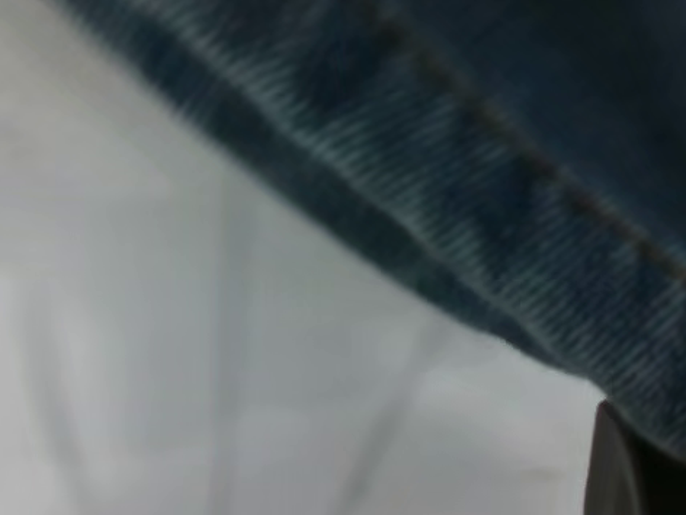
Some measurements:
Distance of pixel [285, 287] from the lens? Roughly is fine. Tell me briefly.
15 centimeters, roughly.
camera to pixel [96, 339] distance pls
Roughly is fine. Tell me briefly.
Roughly 15 centimeters.
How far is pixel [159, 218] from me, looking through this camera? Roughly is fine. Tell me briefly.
It's 14 centimeters away.
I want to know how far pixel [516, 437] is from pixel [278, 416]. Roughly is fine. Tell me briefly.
Best guess: 5 centimeters.
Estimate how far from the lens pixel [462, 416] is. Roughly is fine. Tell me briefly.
Maybe 18 centimeters.
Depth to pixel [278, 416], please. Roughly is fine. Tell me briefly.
17 centimeters or so.
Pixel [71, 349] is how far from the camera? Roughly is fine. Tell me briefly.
Pixel [71, 349] sits about 15 centimeters away.
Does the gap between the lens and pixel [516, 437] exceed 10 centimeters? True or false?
true
